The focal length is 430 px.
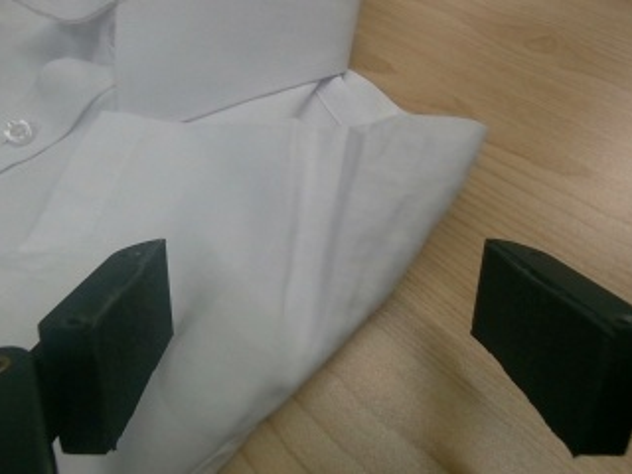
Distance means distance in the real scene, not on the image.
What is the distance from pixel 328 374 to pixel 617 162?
0.126m

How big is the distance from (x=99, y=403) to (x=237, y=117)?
0.117 meters

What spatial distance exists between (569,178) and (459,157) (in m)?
0.054

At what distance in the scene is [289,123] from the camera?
14.0 centimetres

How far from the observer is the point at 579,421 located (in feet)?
0.228

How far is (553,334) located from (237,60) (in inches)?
5.26

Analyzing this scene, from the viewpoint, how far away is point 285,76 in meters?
0.161

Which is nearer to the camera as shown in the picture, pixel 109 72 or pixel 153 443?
pixel 153 443

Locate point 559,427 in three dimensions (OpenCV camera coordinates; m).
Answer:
(0.040, 0.032, 0.074)

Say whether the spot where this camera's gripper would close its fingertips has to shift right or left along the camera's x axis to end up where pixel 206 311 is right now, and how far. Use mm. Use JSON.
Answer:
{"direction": "left", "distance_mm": 30}

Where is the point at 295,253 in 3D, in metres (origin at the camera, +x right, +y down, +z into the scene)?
(-0.006, 0.005, 0.116)

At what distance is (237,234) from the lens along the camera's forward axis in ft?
0.399

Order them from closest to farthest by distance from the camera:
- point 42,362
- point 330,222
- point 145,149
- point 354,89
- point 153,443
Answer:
1. point 42,362
2. point 153,443
3. point 330,222
4. point 145,149
5. point 354,89

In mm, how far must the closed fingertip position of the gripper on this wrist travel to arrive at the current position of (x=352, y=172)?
28

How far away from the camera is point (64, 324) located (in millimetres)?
59

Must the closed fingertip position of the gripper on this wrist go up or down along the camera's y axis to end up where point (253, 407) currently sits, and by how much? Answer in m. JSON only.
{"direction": "down", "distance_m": 0.033}

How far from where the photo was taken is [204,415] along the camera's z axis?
96 millimetres

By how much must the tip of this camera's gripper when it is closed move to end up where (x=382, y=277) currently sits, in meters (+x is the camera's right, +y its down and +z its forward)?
(0.016, 0.004, 0.002)

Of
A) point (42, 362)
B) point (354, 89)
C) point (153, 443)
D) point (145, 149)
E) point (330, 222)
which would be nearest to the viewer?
point (42, 362)

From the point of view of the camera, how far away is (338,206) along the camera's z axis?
4.77 inches

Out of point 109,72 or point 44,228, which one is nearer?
point 44,228

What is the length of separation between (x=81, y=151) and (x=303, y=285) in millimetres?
92

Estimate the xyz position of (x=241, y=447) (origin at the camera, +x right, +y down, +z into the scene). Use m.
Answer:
(-0.018, 0.052, 0.104)

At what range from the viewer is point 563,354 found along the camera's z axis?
72mm

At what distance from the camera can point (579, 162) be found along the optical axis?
156mm

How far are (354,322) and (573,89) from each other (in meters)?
0.140
